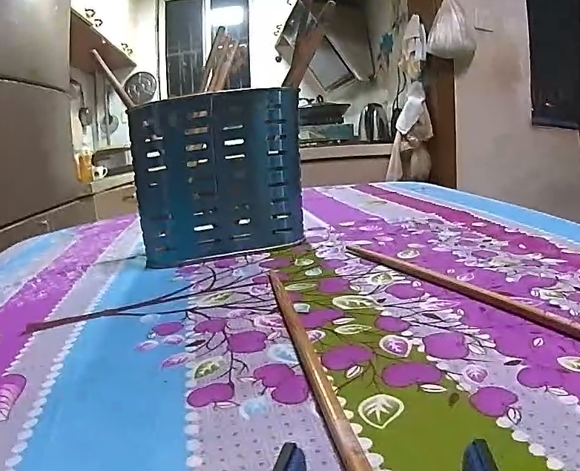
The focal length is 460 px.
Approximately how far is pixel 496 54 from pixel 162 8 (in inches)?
114.68

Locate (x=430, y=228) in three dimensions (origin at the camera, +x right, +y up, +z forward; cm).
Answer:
(13.6, 0.9, 43.5)

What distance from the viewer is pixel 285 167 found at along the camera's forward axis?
392mm

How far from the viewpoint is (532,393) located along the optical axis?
145 millimetres

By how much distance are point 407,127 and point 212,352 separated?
159.4cm

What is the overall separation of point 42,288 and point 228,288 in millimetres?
207

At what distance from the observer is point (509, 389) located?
15.1 centimetres

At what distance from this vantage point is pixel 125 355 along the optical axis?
8.75 inches

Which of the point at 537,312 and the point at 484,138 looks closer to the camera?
the point at 537,312

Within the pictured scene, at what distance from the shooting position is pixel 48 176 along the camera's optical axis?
115.0cm

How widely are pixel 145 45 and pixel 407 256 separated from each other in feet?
12.117

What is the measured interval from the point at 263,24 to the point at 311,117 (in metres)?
1.665

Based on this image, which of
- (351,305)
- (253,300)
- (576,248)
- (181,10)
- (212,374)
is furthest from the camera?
(181,10)

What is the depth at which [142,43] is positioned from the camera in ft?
11.105

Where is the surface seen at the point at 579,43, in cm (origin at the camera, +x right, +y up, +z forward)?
(124.5, 97.5, 167.8)

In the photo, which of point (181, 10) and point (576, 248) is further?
point (181, 10)

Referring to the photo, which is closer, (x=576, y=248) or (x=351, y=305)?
(x=351, y=305)

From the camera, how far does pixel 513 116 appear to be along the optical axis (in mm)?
1613

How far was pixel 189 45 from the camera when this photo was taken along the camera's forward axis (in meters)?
3.566

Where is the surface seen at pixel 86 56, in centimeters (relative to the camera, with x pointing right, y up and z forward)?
(-140.7, 125.5, 272.3)

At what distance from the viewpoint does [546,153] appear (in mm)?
1669

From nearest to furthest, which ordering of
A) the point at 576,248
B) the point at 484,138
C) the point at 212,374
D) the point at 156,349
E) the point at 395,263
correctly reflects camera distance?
the point at 212,374 → the point at 156,349 → the point at 395,263 → the point at 576,248 → the point at 484,138

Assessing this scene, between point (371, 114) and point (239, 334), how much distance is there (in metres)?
2.060
